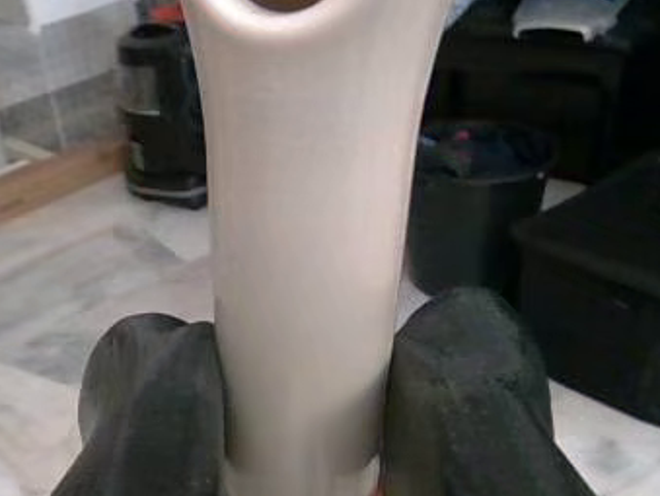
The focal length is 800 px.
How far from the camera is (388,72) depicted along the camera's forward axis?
0.236 ft

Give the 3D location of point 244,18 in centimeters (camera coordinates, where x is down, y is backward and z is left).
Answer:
(-2.0, -7.0, 0.8)

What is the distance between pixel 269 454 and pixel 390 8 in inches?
1.99

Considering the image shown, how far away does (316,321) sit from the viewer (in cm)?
8.2

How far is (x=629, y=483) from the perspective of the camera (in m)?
1.093

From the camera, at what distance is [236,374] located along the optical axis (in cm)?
8.8

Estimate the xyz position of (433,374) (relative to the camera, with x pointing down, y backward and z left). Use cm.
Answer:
(1.3, -8.4, -1.1)

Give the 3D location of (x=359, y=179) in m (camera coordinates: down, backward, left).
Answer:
(-0.006, -0.077, -0.003)

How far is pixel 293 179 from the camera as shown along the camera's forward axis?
7.6 cm

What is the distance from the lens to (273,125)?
74mm

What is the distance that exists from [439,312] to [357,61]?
0.042 m

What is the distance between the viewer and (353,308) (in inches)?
3.27

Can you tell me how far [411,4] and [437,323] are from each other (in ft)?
0.136

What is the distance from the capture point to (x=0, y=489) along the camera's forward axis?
1.119 meters

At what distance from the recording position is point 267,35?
70 millimetres
